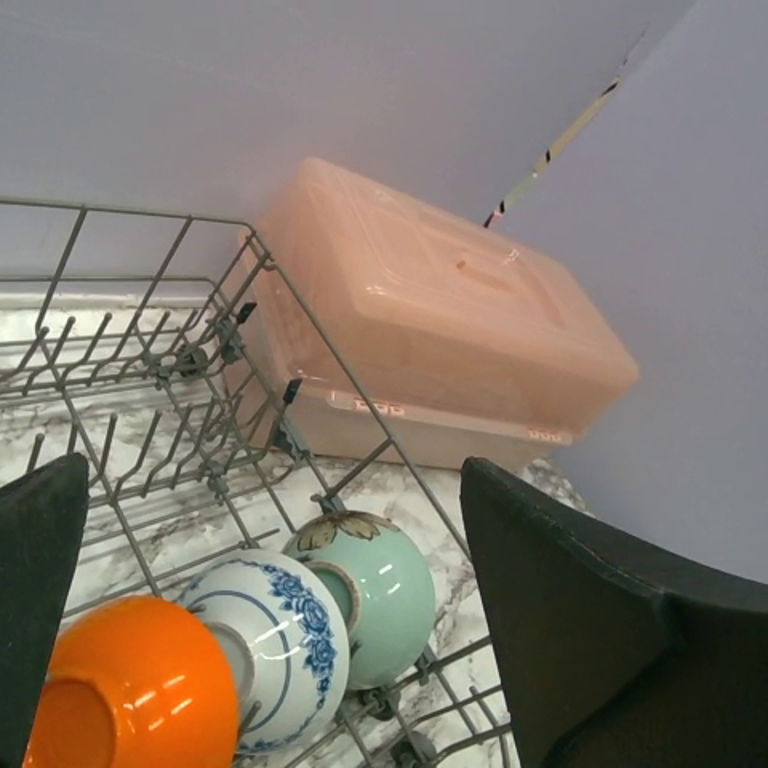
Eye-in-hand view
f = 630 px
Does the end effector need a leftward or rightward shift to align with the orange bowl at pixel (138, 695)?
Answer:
left
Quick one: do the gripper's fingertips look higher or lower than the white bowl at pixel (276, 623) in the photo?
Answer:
higher
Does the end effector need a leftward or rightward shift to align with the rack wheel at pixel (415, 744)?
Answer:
right
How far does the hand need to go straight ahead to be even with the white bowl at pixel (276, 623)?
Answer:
approximately 4.1 cm
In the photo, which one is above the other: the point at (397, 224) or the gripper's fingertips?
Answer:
the point at (397, 224)
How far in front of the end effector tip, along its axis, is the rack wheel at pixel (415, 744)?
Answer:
approximately 1.2 cm
